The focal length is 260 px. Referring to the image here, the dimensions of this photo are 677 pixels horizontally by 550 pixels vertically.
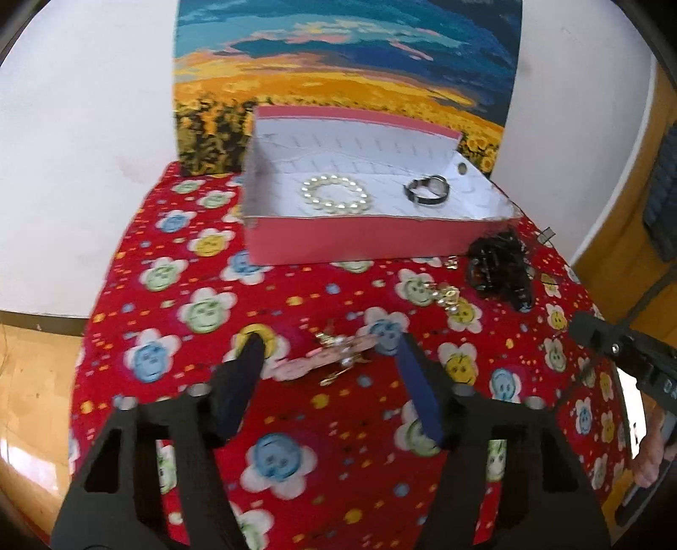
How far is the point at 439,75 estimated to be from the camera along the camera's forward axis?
0.26 metres

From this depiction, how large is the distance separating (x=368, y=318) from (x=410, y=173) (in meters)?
0.26

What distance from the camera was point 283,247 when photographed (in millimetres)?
193

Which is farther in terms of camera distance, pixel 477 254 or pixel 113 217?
pixel 113 217

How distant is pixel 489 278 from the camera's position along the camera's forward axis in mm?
202

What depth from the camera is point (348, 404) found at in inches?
5.59

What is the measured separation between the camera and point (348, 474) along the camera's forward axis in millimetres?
111

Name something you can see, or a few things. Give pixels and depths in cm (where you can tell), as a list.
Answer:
- pink-and-gold hair clip [328,360]: 14.9 cm
- pink cardboard box [360,239]: 20.0 cm
- black lace bow [502,267]
- sunflower painting [339,64]: 24.5 cm
- round pearl bracelet [337,193]
- watch [425,191]

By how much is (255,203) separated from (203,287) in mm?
116

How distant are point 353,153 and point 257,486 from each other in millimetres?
354

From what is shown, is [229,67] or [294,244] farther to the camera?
[229,67]

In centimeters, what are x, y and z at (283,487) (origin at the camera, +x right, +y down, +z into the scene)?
(-2.5, 11.6, 10.2)

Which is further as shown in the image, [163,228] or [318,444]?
[163,228]

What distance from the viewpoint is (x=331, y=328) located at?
176 mm

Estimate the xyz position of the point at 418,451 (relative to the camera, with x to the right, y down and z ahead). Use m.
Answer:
(0.052, 0.107, 0.122)

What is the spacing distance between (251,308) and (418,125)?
0.977 feet

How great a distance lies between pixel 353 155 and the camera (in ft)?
1.06

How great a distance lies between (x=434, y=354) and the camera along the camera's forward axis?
170 mm
